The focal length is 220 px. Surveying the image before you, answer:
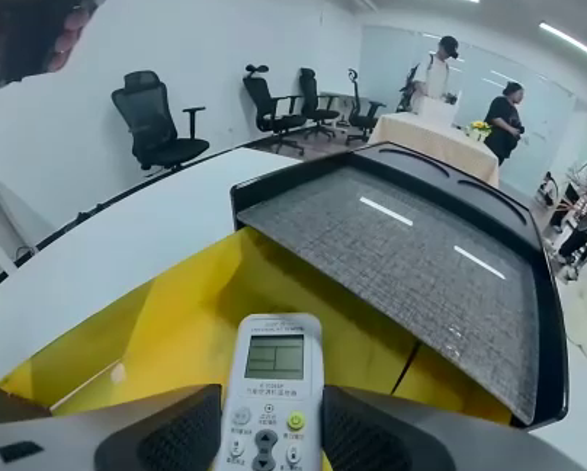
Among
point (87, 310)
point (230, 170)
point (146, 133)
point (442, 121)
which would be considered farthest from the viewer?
point (442, 121)

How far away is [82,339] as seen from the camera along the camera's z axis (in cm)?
8.0

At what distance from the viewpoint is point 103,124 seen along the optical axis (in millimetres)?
1557

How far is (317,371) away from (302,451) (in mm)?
36

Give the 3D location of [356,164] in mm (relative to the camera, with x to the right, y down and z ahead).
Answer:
(64, -73, 225)

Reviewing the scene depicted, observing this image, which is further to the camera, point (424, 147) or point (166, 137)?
point (166, 137)

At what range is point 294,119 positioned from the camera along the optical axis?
301.6 cm

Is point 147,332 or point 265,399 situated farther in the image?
point 147,332

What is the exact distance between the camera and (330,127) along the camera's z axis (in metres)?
4.62

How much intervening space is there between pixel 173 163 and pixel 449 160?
2.03m

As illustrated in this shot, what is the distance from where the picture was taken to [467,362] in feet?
0.24

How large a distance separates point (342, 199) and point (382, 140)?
1670mm

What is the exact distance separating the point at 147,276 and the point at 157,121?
2271mm

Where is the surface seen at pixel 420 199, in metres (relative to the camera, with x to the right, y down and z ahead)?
(0.114, -0.035, 0.190)

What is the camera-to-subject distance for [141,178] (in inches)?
81.84

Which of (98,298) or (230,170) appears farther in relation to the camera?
(230,170)

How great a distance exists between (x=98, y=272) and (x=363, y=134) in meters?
4.59

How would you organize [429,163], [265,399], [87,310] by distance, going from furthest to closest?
[429,163], [87,310], [265,399]

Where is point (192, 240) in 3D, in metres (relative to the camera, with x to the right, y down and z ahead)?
(-0.108, 0.003, 0.223)

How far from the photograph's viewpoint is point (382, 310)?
0.305ft

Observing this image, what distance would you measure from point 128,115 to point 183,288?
2.23m

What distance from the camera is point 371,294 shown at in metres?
0.10

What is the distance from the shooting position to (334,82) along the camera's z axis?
14.238 ft
